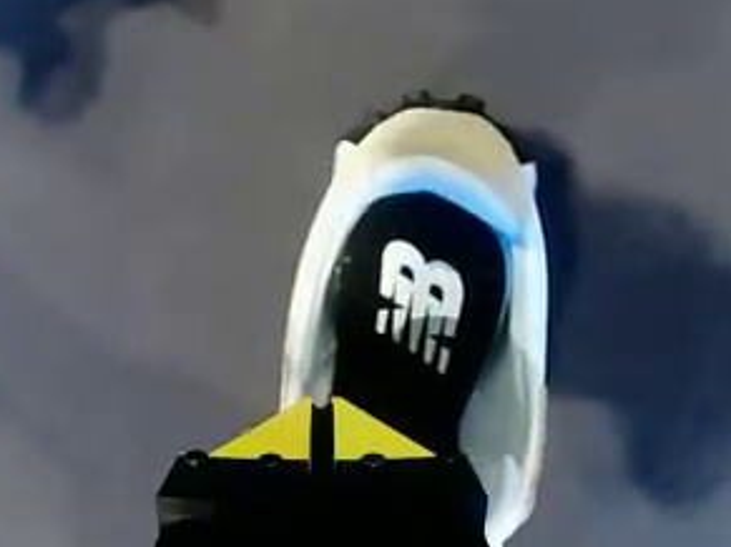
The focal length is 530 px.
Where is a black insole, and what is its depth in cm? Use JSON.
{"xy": [423, 269], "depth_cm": 17.4}
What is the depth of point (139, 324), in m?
0.286
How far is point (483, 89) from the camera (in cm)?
24.2
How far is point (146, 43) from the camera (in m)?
0.278
